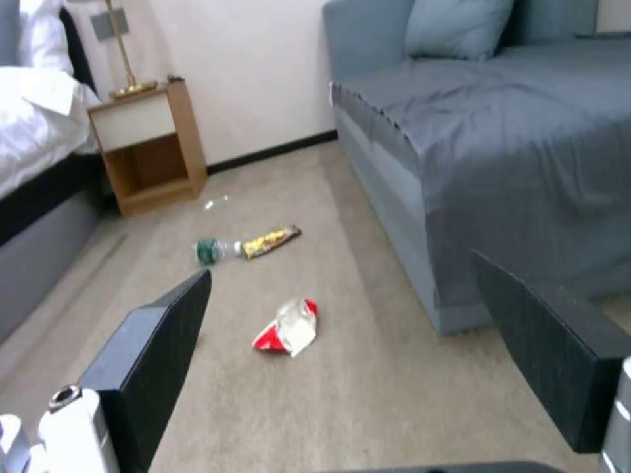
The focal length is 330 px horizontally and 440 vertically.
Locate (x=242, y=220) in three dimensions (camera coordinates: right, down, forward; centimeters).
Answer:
(-30.7, -4.0, 136.6)

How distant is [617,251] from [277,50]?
5.554 feet

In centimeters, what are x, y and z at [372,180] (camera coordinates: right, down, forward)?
(17.2, -11.8, 98.3)

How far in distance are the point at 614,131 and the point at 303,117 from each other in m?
1.62

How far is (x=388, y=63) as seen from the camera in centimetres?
172.8

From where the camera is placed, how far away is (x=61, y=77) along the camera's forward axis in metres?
1.30

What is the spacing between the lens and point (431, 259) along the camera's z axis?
0.53 m

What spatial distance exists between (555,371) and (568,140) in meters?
0.54

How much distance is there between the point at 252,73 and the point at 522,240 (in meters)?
1.67

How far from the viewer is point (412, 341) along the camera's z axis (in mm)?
677

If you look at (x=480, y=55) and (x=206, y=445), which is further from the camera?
(x=480, y=55)

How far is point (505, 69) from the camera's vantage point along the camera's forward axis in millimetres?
870

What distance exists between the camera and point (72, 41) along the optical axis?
1.68 m

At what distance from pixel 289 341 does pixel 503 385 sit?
0.42m

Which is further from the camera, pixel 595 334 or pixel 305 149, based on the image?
pixel 305 149

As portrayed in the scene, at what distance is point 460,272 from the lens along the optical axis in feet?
1.74

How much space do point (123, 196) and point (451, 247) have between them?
1.70m

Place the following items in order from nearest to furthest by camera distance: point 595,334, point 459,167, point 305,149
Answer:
point 595,334 < point 459,167 < point 305,149

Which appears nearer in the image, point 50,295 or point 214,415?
point 214,415

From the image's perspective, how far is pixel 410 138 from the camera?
0.59m

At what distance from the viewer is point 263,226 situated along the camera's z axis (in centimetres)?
127.6

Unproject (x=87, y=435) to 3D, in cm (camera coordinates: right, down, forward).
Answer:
(-4.4, 2.9, 6.2)

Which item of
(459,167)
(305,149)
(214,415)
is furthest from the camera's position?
(305,149)
